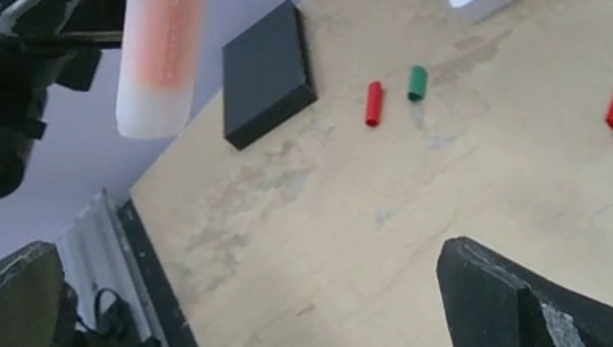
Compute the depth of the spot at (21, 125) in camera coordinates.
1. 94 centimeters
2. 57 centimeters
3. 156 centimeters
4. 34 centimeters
4

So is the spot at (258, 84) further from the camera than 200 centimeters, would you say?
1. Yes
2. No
2

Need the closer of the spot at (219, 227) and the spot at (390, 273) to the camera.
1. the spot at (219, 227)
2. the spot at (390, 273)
2

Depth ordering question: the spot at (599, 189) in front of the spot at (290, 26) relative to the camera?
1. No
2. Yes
2

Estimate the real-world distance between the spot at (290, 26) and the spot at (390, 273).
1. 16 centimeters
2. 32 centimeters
2

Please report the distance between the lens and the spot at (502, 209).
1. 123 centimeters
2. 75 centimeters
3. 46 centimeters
3

